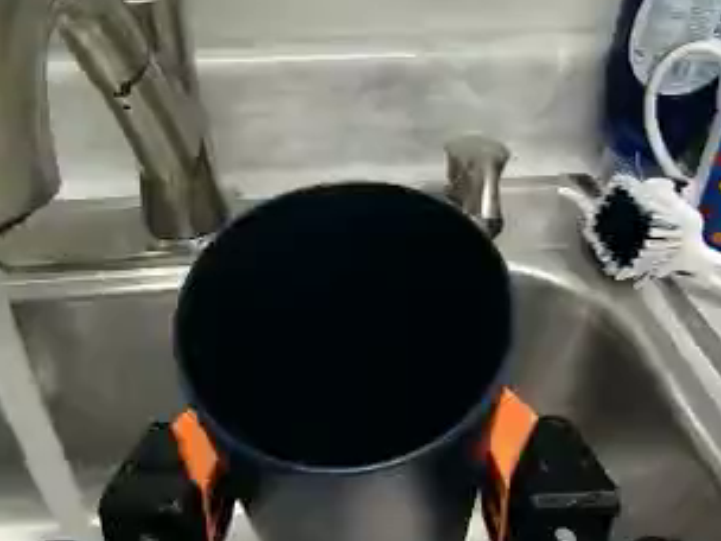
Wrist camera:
(1) From this vantage point, how far off is the spot at pixel (247, 34), in millimetres? A rough figure will do. Digits only.
Solution: 419
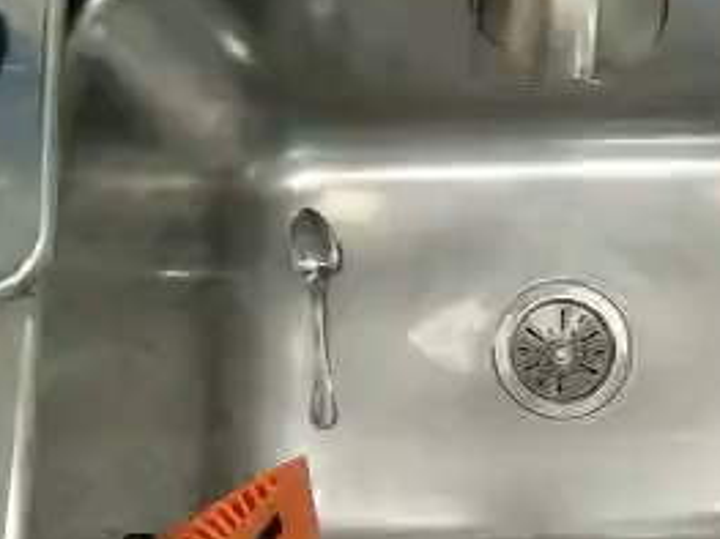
(2) From this vantage point, how far off is the spot at pixel (149, 425), in millimetres? A rough figure will do. Digits only.
Solution: 451
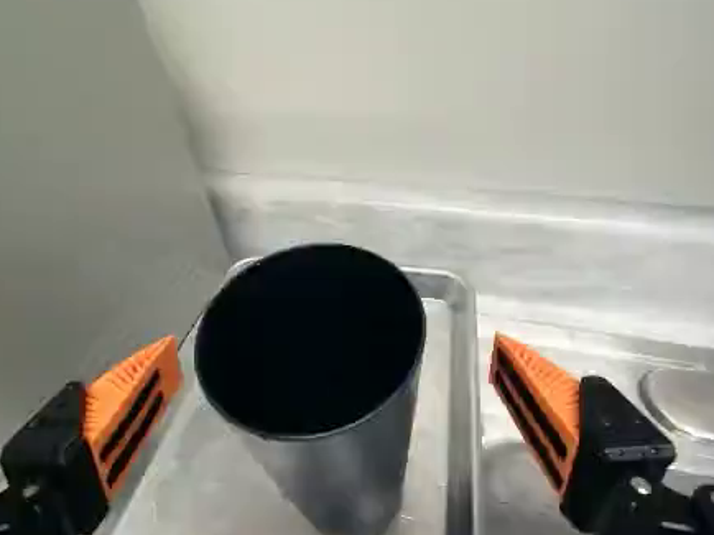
(3) From this vantage point, how far off is the spot at pixel (647, 277), in millimetres? A rough figure will do. Digits only.
Solution: 328
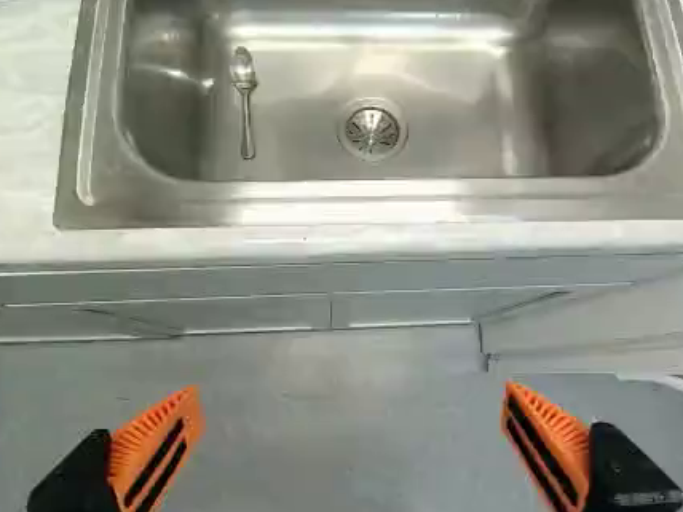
(4) From this vantage point, how far off is the spot at pixel (134, 37), in millimetres? A rough figure will do. Digits only.
Solution: 419
